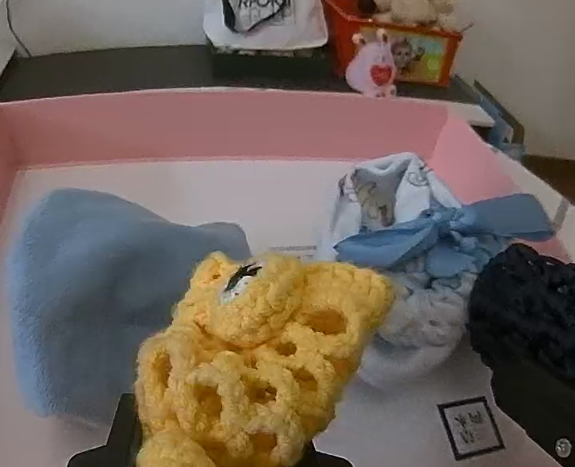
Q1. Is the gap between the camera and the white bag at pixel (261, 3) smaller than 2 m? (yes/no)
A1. Yes

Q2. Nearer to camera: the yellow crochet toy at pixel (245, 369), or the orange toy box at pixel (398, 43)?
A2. The yellow crochet toy

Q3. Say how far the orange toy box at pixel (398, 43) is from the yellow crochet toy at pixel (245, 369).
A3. Approx. 1.4 m

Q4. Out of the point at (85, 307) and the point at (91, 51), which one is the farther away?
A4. The point at (91, 51)

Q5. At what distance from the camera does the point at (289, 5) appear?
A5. Approx. 1.3 m

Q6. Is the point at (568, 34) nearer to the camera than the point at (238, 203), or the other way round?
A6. The point at (238, 203)

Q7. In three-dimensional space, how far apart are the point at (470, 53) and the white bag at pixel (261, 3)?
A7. Approx. 0.8 m

